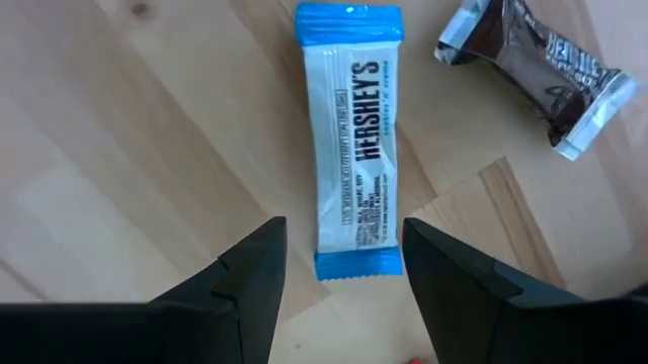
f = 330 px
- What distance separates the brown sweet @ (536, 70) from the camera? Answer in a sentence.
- Seen from the camera, the brown sweet @ (536, 70) lies at a depth of 10.0 centimetres.
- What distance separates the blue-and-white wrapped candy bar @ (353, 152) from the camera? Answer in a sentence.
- Seen from the camera, the blue-and-white wrapped candy bar @ (353, 152) lies at a depth of 10.4 centimetres.
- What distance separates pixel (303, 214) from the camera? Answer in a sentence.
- Seen from the camera, pixel (303, 214) lies at a depth of 12.7 centimetres.
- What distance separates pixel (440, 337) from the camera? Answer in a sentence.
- Seen from the camera, pixel (440, 337) lies at a depth of 8.2 centimetres.
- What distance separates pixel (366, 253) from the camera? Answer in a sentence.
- Seen from the camera, pixel (366, 253) lies at a depth of 12.0 centimetres.
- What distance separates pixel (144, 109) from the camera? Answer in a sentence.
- Seen from the camera, pixel (144, 109) lies at a depth of 11.1 centimetres.
